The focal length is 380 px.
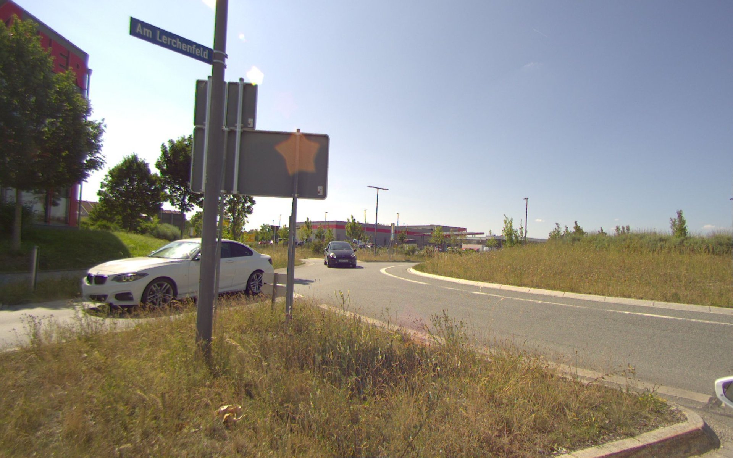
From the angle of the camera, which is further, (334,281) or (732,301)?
(334,281)

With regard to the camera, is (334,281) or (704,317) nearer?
(704,317)

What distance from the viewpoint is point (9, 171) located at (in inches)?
481

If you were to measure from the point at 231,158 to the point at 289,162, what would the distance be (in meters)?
0.79

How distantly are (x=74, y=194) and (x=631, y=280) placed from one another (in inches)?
1148

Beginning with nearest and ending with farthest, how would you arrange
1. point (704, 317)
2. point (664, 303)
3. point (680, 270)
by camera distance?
1. point (704, 317)
2. point (664, 303)
3. point (680, 270)

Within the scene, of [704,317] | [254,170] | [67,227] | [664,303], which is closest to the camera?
[254,170]

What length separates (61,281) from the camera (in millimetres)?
9516

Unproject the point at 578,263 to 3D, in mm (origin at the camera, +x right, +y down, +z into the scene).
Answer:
(7786, 1133, 13980)

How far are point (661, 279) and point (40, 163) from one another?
20.6m

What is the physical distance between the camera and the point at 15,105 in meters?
12.8

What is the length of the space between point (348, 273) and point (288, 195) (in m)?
10.5

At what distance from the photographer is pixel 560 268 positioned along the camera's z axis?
1390 centimetres

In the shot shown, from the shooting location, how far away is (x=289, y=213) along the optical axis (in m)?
5.15

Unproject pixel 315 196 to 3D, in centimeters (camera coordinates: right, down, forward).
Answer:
(-75, -48, 531)

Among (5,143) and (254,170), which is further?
(5,143)

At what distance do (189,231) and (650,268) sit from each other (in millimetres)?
78064

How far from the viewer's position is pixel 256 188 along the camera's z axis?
528 cm

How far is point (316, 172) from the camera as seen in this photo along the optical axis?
534 centimetres

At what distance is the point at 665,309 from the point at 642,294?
1.73 metres

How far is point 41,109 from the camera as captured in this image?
12.7 metres

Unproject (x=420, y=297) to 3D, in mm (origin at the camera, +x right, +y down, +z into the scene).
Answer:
(1292, 1577, 9432)

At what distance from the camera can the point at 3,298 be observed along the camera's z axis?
7933mm
